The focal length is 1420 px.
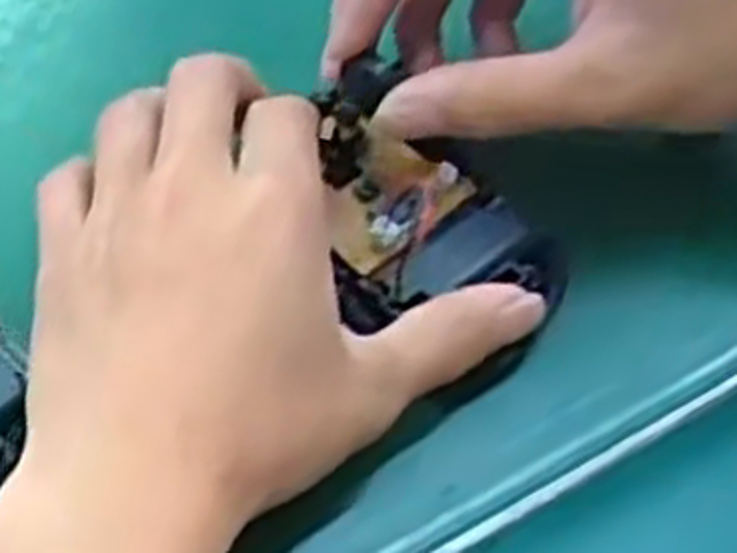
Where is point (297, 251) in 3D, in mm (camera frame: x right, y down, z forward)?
(-17, -6, 328)

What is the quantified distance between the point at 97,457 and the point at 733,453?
17.5cm

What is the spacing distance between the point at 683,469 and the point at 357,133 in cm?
12.8

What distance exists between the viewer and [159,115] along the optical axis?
37.4 centimetres

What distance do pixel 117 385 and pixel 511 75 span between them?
13.7 centimetres

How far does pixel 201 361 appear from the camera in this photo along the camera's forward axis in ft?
1.031

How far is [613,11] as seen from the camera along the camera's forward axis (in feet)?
1.240

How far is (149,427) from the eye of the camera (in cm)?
30.6

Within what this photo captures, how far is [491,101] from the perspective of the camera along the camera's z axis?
0.385 meters

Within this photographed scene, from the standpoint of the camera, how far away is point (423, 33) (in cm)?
43.7

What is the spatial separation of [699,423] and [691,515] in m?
0.026

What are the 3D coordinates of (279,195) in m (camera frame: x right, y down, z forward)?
(-0.021, -0.019, 0.338)

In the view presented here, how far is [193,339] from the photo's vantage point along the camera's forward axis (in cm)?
31.7

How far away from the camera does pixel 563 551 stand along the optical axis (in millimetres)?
370

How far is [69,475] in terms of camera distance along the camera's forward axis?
0.991 feet

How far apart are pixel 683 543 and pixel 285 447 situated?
4.51 inches

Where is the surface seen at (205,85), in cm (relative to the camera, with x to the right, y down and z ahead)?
(-4.4, -5.1, 38.2)
